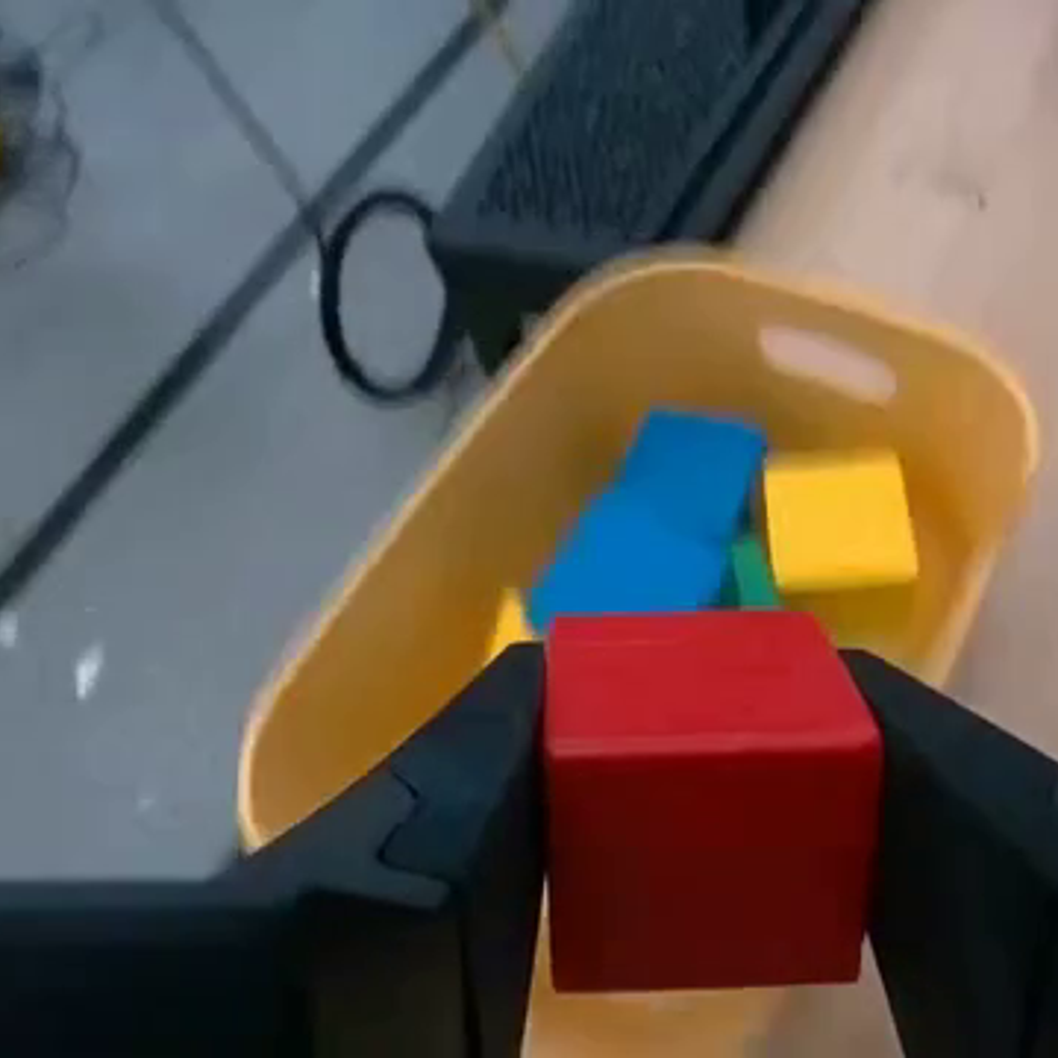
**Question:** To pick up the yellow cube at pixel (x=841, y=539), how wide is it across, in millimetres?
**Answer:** 29 millimetres, roughly.

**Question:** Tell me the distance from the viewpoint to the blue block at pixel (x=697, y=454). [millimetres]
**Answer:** It's roughly 211 millimetres from the lens.

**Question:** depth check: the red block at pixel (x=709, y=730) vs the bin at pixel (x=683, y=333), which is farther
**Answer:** The bin is the farther one.

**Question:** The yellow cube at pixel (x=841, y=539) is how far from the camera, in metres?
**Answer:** Looks like 0.20 metres.

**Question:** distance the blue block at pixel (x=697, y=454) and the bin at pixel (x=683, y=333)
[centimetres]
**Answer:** Just about 3 centimetres.

